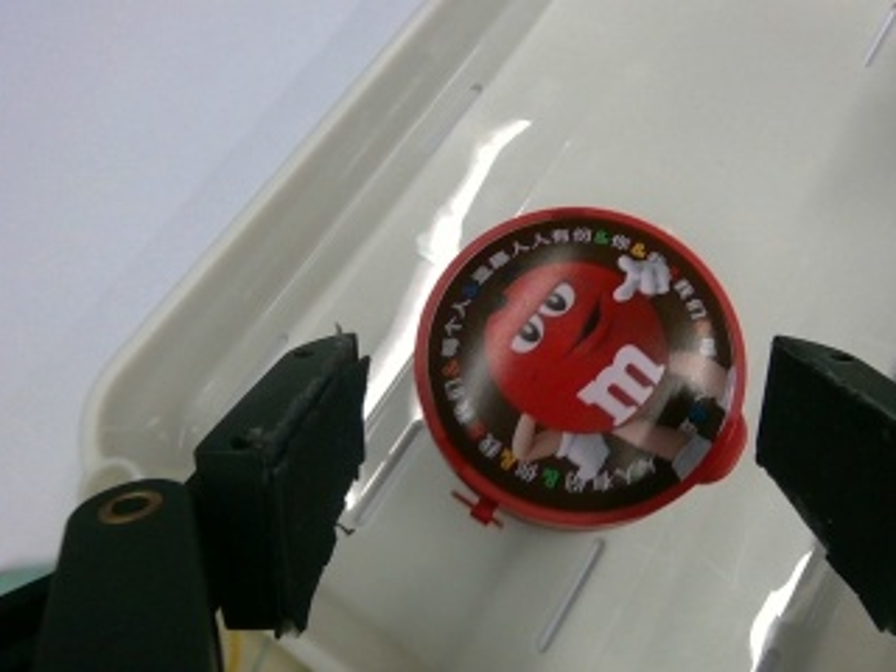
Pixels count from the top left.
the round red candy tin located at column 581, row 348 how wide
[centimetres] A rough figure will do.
6
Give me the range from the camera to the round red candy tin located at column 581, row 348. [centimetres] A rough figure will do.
11
